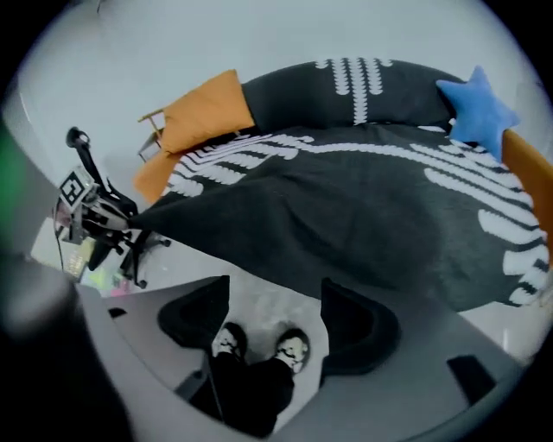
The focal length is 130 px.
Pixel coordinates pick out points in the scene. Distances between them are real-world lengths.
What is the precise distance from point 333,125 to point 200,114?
60.2 cm

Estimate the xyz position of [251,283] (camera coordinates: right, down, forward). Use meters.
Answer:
(-0.103, 0.266, 0.494)

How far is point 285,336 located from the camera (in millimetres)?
347

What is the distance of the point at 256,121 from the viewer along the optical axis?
1.823 feet

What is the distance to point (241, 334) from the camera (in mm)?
383

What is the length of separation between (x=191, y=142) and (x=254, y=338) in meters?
0.88

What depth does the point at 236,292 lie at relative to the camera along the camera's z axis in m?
0.50

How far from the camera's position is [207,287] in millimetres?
61

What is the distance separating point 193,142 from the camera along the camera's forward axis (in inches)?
20.23

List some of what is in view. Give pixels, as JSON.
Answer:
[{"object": "blue star-shaped cushion", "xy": [476, 107]}]

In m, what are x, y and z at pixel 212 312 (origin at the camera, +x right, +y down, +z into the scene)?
(-0.037, 0.054, 0.062)

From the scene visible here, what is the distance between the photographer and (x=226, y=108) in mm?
466

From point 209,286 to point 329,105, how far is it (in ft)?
2.08

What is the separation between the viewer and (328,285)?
7.1 cm

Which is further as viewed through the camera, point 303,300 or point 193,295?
point 303,300

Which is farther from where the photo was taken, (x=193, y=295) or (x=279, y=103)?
(x=279, y=103)

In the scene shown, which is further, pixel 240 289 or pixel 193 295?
pixel 240 289

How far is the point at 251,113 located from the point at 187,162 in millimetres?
389
